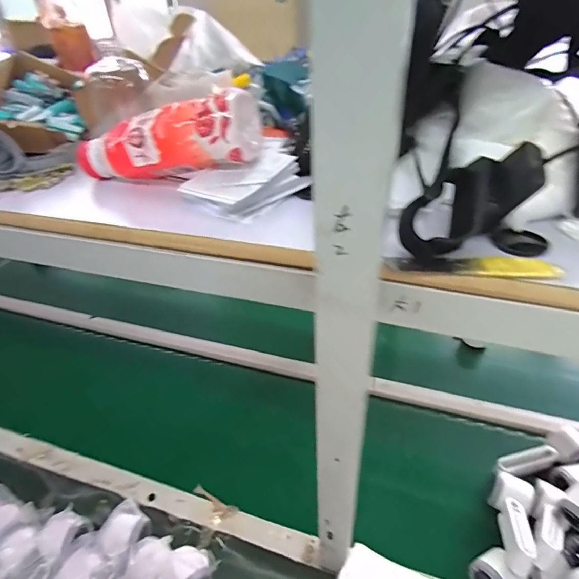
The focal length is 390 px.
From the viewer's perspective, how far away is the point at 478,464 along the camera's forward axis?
688mm

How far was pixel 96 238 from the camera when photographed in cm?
35.7

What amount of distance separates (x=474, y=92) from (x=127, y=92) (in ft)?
1.18

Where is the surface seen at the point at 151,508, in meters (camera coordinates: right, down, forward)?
(-0.239, 0.380, 0.677)

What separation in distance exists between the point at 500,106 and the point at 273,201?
0.21 m

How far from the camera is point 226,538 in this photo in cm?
62.9

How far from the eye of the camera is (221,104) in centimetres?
33.8

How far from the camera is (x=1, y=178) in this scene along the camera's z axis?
452mm

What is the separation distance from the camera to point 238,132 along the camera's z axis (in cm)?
36.2

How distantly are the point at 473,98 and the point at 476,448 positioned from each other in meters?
0.61

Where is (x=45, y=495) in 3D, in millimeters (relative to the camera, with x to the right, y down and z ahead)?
(-433, 367, 693)

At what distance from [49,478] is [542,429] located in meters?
0.92

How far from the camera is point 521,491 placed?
0.62m

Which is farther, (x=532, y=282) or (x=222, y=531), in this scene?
(x=222, y=531)

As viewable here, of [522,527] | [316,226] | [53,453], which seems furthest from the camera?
[53,453]

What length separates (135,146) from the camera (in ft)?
1.25

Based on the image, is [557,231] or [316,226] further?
[557,231]

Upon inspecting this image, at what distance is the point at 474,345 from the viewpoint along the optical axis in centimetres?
92.6

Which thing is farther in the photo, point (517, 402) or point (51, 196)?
point (517, 402)

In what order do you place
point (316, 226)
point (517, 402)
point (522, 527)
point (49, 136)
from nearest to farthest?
1. point (316, 226)
2. point (49, 136)
3. point (522, 527)
4. point (517, 402)

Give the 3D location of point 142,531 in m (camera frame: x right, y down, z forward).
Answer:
(-0.230, 0.378, 0.608)

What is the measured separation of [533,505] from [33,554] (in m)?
0.77

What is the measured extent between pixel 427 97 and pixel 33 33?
2.44 metres
